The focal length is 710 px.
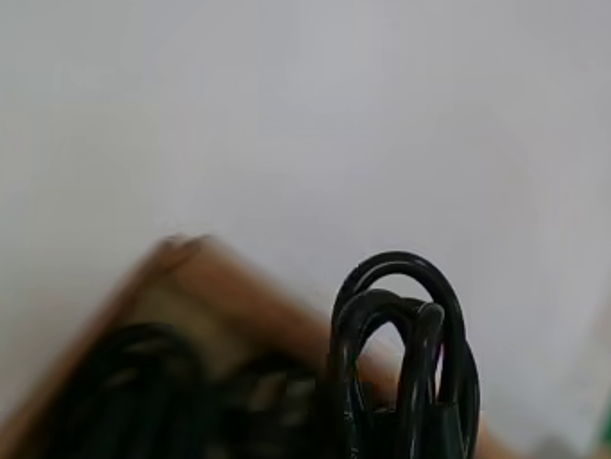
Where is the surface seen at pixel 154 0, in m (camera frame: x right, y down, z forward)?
(-0.063, -0.096, 0.310)

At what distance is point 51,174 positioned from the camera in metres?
0.28

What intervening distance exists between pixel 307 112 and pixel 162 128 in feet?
0.22

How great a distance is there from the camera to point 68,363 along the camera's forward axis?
236 millimetres

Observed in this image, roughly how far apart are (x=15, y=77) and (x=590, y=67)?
320 mm

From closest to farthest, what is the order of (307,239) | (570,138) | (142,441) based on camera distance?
(142,441), (307,239), (570,138)

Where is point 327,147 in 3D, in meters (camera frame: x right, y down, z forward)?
(0.011, -0.037, 0.330)

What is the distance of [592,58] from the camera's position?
1.389 ft

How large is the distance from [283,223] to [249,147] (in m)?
0.04

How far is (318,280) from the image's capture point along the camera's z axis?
311 millimetres

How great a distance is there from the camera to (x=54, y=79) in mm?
284

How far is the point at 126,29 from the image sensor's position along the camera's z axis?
302 mm

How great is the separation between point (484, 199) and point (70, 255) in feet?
0.67

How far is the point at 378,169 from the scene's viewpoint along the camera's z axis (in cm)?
33.9

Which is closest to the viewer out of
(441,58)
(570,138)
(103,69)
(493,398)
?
(103,69)

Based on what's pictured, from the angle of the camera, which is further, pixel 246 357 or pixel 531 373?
pixel 531 373

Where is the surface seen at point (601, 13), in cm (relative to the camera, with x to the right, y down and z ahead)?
(18.8, -13.8, 43.7)

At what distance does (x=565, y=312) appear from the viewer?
36.9cm

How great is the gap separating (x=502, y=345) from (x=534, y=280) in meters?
0.04

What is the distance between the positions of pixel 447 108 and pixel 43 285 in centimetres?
21.4

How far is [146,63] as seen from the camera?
0.30 metres

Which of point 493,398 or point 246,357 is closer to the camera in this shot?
point 246,357

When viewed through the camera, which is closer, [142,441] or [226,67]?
[142,441]
